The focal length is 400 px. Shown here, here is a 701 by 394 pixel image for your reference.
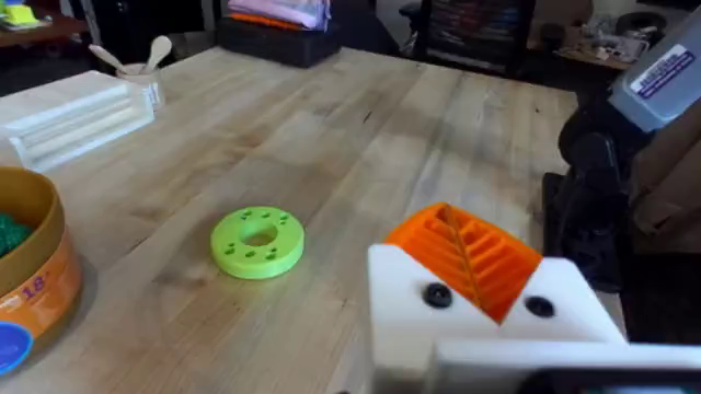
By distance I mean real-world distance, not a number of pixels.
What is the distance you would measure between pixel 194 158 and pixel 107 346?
0.922 feet

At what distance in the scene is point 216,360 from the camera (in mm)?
304

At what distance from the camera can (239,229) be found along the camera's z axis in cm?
39.6

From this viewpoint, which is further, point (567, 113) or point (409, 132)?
point (567, 113)

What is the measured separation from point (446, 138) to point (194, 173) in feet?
1.25

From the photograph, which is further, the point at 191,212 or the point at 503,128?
the point at 503,128

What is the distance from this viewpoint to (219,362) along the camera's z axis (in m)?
0.30

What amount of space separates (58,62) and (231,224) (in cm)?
337.8

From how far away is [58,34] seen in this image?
1297mm

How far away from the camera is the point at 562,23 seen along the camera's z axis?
2.02m

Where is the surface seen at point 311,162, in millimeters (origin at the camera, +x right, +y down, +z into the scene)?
(-49, -53, 546)

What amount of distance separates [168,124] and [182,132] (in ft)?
0.12

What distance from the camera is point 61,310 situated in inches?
11.73

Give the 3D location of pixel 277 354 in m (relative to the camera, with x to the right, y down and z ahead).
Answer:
(-0.055, 0.120, 0.312)

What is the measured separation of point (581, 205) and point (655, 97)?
12.1 centimetres

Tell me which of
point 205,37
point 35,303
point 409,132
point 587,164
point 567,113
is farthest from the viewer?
point 205,37

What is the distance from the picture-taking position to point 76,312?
32.6 centimetres

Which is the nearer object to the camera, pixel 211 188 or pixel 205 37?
pixel 211 188

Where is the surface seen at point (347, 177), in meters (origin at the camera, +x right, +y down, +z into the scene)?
(0.000, -0.030, 0.523)

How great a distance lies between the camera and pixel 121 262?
1.233ft

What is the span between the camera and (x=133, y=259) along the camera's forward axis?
0.38 meters

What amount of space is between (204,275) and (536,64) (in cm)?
197.3

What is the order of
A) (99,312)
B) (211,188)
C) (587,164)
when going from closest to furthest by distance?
(99,312) < (587,164) < (211,188)
